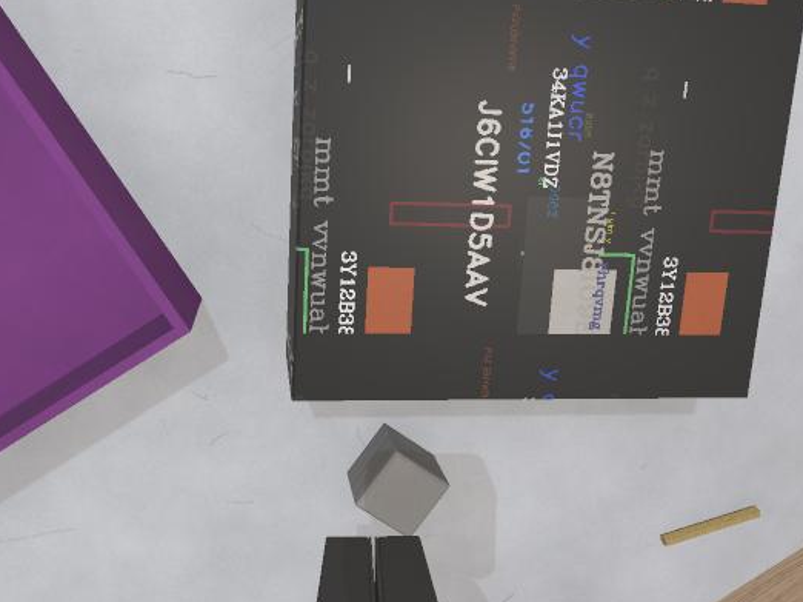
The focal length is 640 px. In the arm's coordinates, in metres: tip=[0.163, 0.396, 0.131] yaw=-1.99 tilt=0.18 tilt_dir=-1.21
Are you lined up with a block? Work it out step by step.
Block: pixel (396, 481)
Where the gripper would land: (338, 434)
Offset right in the image ≈ 0.015 m
Offset up in the image ≈ -0.006 m
Image right, in the arm's axes = (cos(yaw), sin(yaw)) = (cos(-1.99), sin(-1.99)) = (-0.407, -0.913)
Image up, in the arm's axes = (-sin(yaw), cos(yaw)) = (0.913, -0.407)
Move = offset right * image right + offset up * image up = 0.015 * (-0.407, -0.913) + (-0.006) * (0.913, -0.407) = (-0.012, -0.011) m
New position = tip + move = (0.163, 0.396) + (-0.012, -0.011) = (0.151, 0.385) m
Distance to move = sqrt((-0.012)^2 + (-0.011)^2) = 0.016 m
Lined up (within 0.02 m)? 0.016 < 0.02, so yes
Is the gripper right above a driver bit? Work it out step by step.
Driver bit: pixel (709, 525)
Where the gripper would land: (338, 434)
Offset right in the image ≈ 0.133 m
Offset up in the image ≈ -0.043 m
Image right, in the arm's axes = (cos(yaw), sin(yaw)) = (cos(-1.99), sin(-1.99)) = (-0.407, -0.913)
Image up, in the arm's axes = (-sin(yaw), cos(yaw)) = (0.913, -0.407)
Move = offset right * image right + offset up * image up = 0.133 * (-0.407, -0.913) + (-0.043) * (0.913, -0.407) = (-0.093, -0.104) m
New position = tip + move = (0.163, 0.396) + (-0.093, -0.104) = (0.070, 0.292) m
Distance to move = sqrt((-0.093)^2 + (-0.104)^2) = 0.140 m
Lined up (within 0.02 m)? 0.140 >= 0.02, so no
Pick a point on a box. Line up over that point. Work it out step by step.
Box: pixel (540, 128)
Where the gripper would land: (338, 434)
Offset right in the image ≈ 0.050 m
Offset up in the image ≈ 0.099 m
Image right, in the arm's axes = (cos(yaw), sin(yaw)) = (cos(-1.99), sin(-1.99)) = (-0.407, -0.913)
Image up, in the arm's axes = (-sin(yaw), cos(yaw)) = (0.913, -0.407)
Move = offset right * image right + offset up * image up = 0.050 * (-0.407, -0.913) + 0.099 * (0.913, -0.407) = (0.070, -0.086) m
New position = tip + move = (0.163, 0.396) + (0.070, -0.086) = (0.233, 0.310) m
Distance to move = sqrt(0.070^2 + (-0.086)^2) = 0.111 m
Already lined up (within 0.02 m)? 0.111 >= 0.02, so no
